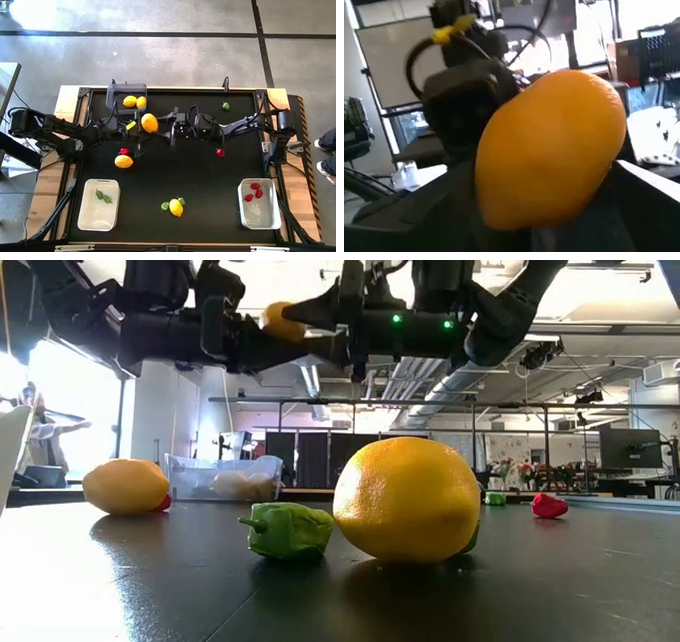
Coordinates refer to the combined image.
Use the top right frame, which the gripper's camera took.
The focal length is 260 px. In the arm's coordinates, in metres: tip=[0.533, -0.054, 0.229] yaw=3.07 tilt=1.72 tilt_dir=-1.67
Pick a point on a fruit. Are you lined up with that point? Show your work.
Fruit: pixel (551, 150)
Going straight down, the gripper lands at: (548, 172)
Gap right in the image ≈ 0.002 m
Gap up in the image ≈ -0.011 m, ignoring height (the point only appears above the landing spot because of the viewpoint)
Image right, in the arm's axes = (cos(yaw), sin(yaw)) = (cos(3.07), sin(3.07)) = (-0.997, 0.072)
Image up, in the arm's axes = (-sin(yaw), cos(yaw)) = (-0.072, -0.997)
Move = gap right × image right + gap up × image up = 0.002 × (-0.997, 0.072) + (-0.011) × (-0.072, -0.997) = (-0.001, 0.011) m
New position = tip + move = (0.533, -0.054) + (-0.001, 0.011) = (0.532, -0.043) m
Length of the move = √((-0.001)² + 0.011²) = 0.011 m
Lined up (within 0.02 m)? 0.011 < 0.02, so yes
